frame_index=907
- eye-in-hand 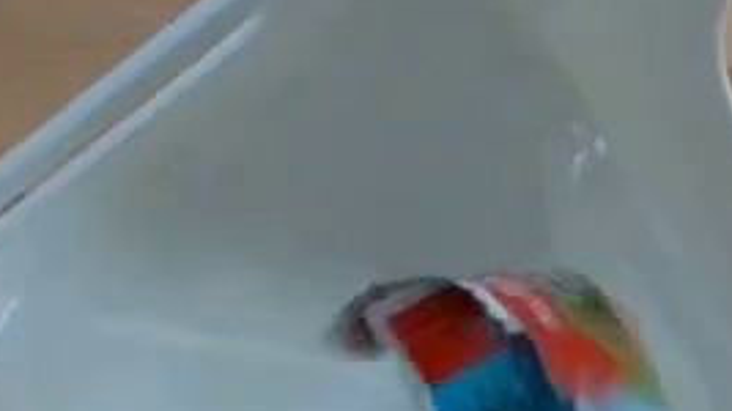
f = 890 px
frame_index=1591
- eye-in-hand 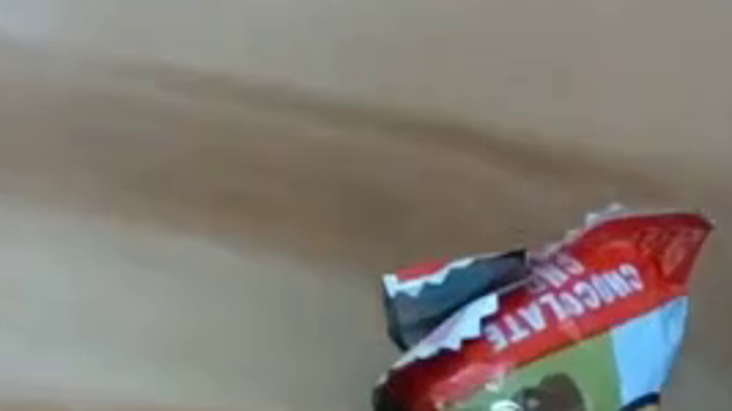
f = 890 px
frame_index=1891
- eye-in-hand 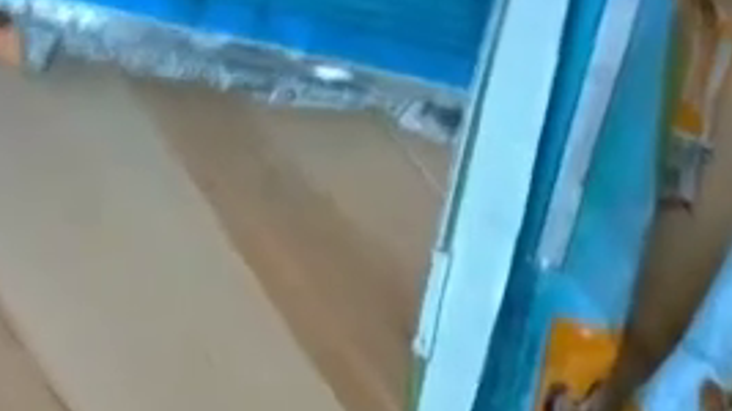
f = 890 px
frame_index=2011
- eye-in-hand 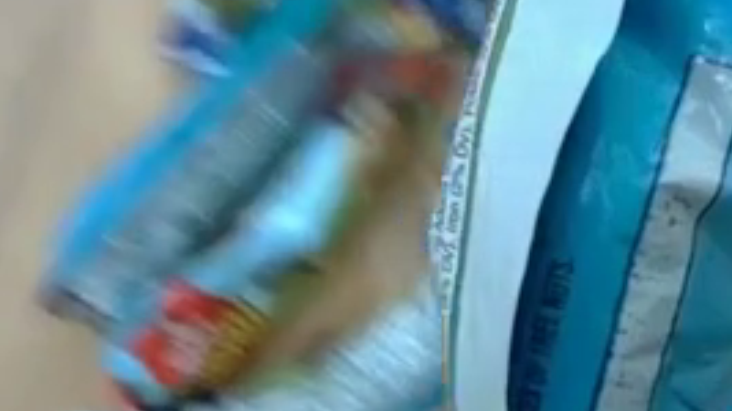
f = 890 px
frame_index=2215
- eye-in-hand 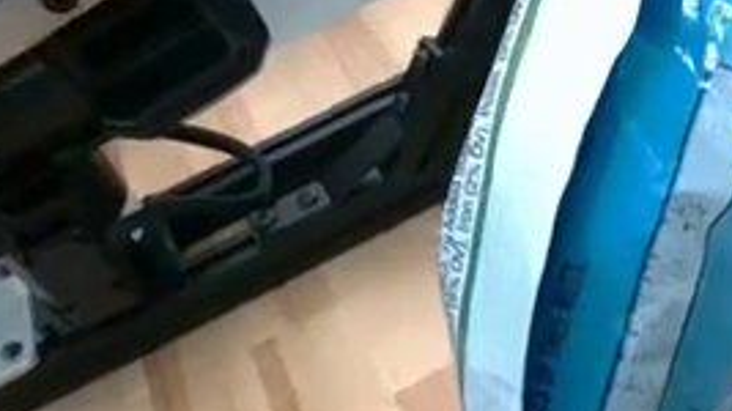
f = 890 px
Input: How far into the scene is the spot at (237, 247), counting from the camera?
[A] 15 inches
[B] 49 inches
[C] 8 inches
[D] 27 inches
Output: A
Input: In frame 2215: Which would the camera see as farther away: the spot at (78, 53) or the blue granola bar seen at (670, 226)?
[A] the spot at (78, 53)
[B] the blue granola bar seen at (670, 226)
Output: A
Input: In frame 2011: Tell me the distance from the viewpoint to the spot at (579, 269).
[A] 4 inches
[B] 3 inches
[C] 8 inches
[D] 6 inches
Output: B
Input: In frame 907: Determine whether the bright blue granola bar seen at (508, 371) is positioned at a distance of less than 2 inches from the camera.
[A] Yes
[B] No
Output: B
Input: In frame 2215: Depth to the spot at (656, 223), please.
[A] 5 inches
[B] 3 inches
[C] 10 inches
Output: B
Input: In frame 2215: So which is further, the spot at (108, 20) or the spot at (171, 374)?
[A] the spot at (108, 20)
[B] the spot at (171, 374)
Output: B
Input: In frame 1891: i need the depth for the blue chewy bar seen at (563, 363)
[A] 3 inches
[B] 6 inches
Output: B
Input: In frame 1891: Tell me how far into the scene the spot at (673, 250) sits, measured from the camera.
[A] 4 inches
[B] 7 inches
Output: B
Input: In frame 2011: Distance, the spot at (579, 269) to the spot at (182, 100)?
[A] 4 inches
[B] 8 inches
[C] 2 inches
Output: B
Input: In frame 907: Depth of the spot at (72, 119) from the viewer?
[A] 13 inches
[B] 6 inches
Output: B
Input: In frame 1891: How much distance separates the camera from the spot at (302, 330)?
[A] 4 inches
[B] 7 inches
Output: B
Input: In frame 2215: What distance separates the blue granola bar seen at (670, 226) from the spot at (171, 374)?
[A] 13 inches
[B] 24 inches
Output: A
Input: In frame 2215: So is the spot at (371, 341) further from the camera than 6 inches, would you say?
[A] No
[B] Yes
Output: B
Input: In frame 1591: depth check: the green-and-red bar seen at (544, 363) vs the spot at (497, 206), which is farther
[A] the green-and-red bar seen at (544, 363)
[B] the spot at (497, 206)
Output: B
